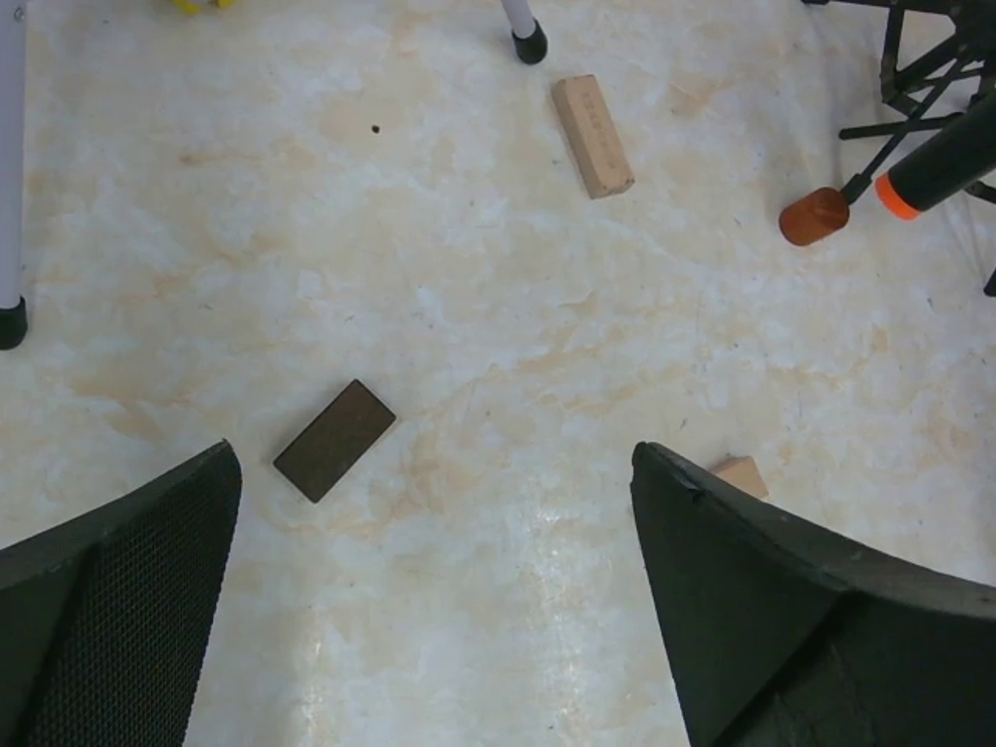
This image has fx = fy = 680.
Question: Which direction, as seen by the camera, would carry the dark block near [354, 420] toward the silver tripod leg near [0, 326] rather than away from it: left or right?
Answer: left

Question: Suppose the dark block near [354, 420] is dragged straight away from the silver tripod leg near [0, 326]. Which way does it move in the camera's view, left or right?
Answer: right

